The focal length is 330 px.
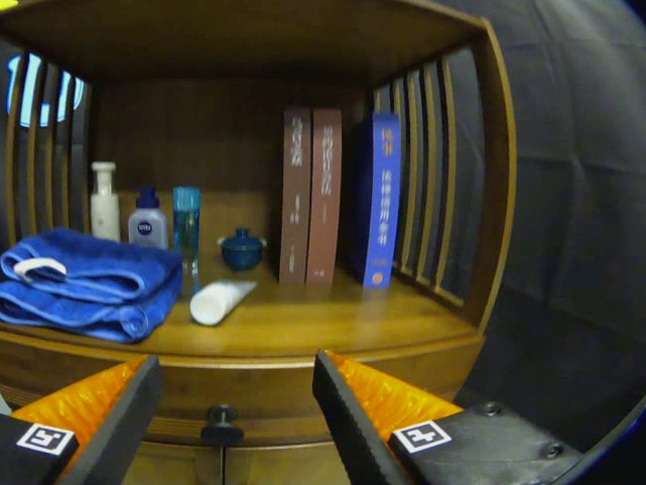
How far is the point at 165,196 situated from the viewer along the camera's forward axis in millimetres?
534

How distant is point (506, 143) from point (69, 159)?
0.590m

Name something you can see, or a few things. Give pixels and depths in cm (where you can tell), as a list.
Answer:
- drawer knob [222, 425]
- folded blue towel [86, 283]: 24.5 cm
- small blue jar [242, 250]: 46.7 cm
- counter [290, 327]: 31.9 cm
- tube [220, 301]: 30.2 cm

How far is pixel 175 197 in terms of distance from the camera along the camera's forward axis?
1.391 ft

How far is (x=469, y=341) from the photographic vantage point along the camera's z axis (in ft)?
0.986

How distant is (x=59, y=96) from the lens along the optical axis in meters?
0.322

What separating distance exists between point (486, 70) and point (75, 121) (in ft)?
2.193

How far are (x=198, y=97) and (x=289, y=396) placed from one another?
1.835 ft

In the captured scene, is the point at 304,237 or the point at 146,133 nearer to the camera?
the point at 304,237

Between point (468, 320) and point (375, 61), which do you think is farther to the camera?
point (375, 61)

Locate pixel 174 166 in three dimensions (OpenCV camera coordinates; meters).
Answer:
(-0.258, -0.156, 0.529)

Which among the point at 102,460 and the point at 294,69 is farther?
the point at 294,69

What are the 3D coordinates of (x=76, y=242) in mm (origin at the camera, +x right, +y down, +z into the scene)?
(-283, 3, 306)

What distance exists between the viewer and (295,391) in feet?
0.852

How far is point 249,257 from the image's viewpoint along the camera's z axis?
47.8 cm

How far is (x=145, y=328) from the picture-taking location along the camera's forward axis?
245 millimetres

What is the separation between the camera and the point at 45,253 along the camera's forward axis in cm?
25.2

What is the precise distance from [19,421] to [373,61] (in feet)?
1.833
